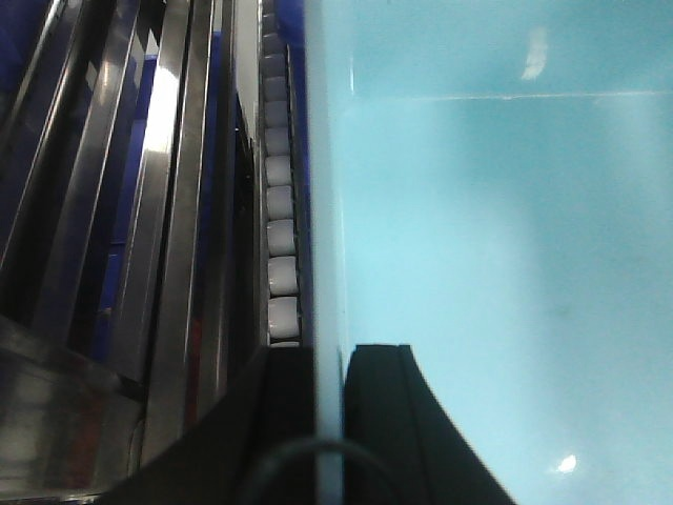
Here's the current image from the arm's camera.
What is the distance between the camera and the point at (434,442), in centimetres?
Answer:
About 7.7cm
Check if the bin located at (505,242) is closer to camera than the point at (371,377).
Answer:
No
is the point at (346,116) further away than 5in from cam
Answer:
Yes
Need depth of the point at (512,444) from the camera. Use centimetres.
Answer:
About 20.0cm
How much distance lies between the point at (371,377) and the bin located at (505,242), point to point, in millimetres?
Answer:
About 129mm
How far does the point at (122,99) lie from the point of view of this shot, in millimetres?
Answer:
About 480mm
